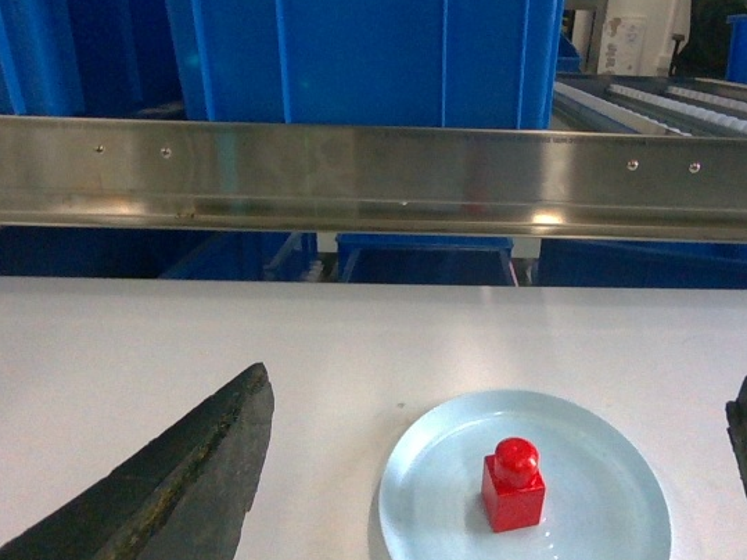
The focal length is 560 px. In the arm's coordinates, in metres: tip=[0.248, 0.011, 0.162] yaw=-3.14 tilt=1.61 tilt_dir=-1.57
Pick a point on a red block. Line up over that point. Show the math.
Red block: pixel (516, 488)
Where the gripper would land: below the image
Offset right in the image ≈ 0.032 m
Offset up in the image ≈ 0.150 m
Image right, in the arm's axes = (cos(yaw), sin(yaw)) = (cos(-3.14), sin(-3.14)) = (-1.000, -0.002)
Image up, in the arm's axes = (-sin(yaw), cos(yaw)) = (0.002, -1.000)
Move = offset right × image right + offset up × image up = 0.032 × (-1.000, -0.002) + 0.150 × (0.002, -1.000) = (-0.032, -0.150) m
Target = tip + move = (0.248, 0.011) + (-0.032, -0.150) = (0.216, -0.139) m
Length of the move = √((-0.032)² + (-0.150)²) = 0.153 m
Already lined up (within 0.02 m)? 0.153 ≥ 0.02, so no
